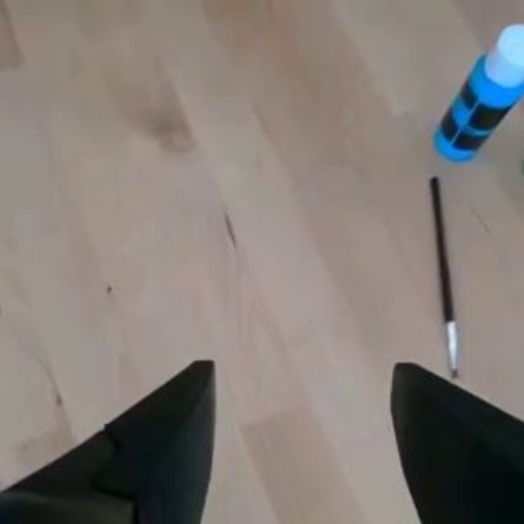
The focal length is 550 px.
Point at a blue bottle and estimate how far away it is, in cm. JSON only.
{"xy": [501, 77], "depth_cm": 31.0}
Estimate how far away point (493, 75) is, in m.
0.313
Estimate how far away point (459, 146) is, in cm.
37.1
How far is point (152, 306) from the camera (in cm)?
34.7
